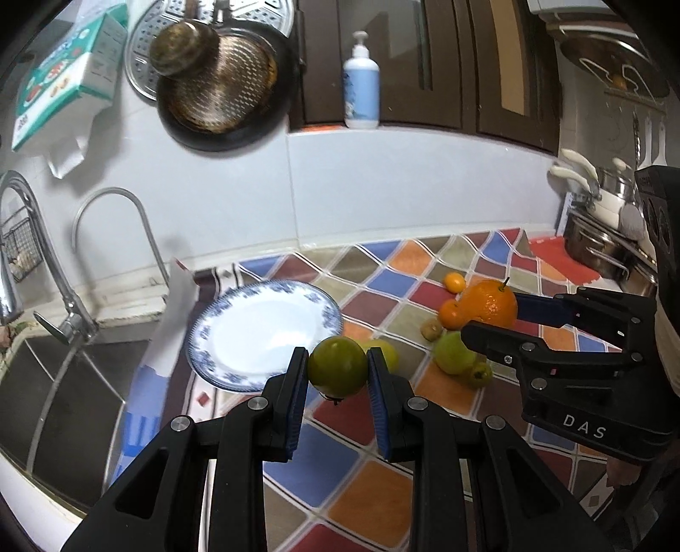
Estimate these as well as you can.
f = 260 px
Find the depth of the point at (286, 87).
Depth: 0.289m.
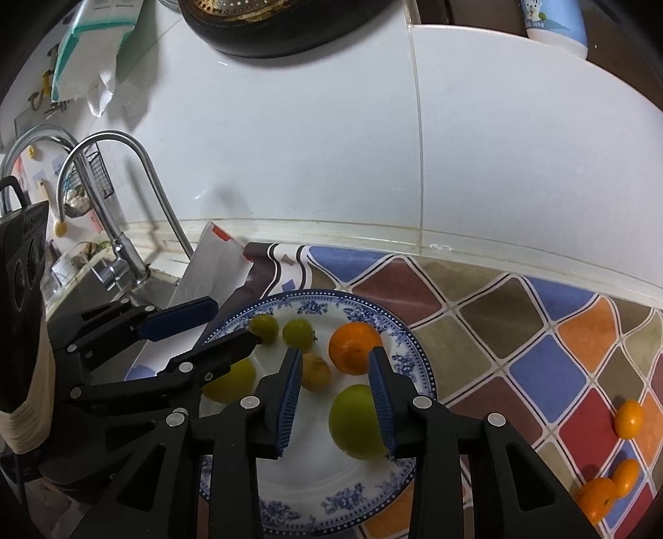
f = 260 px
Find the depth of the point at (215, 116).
Depth: 0.214m.
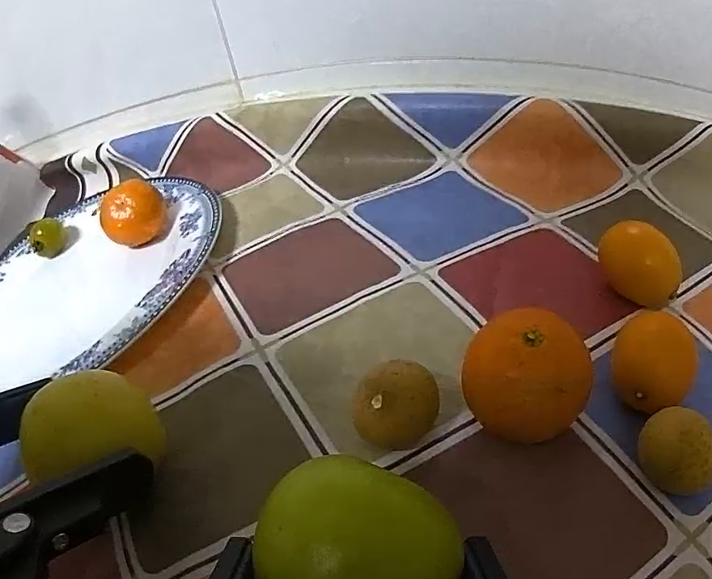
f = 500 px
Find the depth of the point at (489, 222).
Depth: 0.244m.
